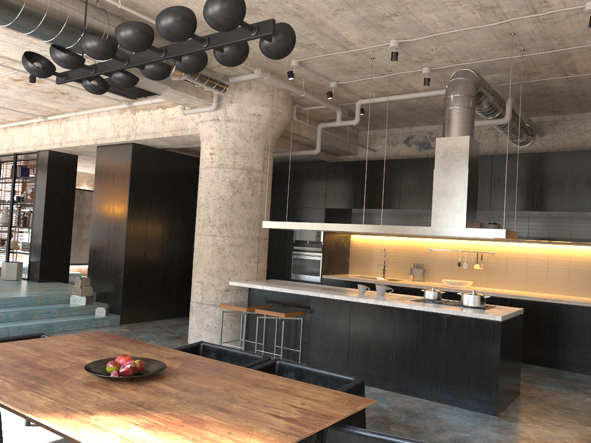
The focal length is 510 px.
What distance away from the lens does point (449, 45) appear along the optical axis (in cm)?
563

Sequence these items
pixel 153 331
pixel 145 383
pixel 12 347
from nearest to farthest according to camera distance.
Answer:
pixel 145 383
pixel 12 347
pixel 153 331

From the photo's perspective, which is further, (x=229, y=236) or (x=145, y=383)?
(x=229, y=236)

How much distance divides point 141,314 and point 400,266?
15.5 ft

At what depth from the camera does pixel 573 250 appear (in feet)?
25.9

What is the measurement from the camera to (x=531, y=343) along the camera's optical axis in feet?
23.7

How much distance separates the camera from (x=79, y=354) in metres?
3.24

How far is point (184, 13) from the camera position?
7.77 feet

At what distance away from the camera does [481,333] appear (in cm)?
497

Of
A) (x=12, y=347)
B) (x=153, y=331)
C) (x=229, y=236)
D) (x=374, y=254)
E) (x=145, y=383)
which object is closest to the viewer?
(x=145, y=383)

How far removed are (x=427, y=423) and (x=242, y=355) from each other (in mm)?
1970

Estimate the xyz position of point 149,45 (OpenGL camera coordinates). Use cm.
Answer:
(-75, 91, -265)

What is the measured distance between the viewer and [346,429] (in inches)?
93.6

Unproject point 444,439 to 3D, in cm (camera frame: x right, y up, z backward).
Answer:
(122, -179, -419)

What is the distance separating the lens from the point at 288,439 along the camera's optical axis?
6.75ft

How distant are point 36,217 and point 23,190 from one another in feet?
6.56

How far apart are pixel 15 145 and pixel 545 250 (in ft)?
33.4

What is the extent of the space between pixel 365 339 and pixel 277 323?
1503mm

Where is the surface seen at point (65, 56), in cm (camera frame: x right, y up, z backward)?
(-130, 93, -290)

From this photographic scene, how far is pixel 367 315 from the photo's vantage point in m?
5.69

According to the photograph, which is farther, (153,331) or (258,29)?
(153,331)

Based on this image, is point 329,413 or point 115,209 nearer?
point 329,413

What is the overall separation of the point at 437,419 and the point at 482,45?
391 cm
